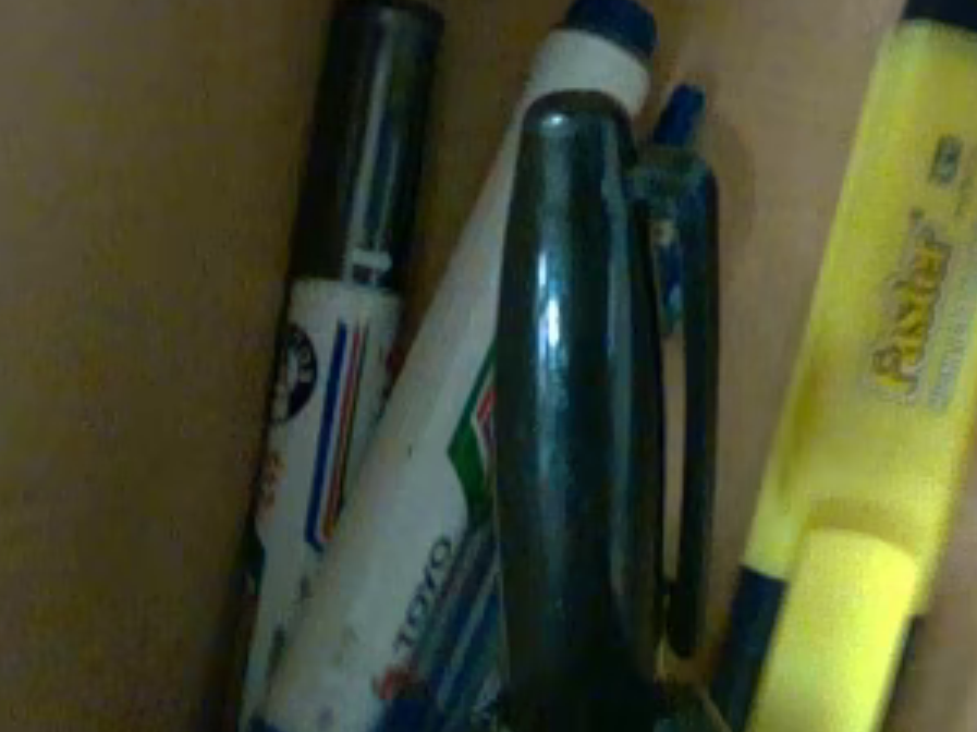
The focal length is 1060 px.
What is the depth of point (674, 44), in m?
0.156
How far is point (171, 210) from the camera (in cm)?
10.0
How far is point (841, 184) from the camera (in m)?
0.155
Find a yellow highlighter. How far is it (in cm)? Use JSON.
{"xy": [968, 83], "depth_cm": 14.3}
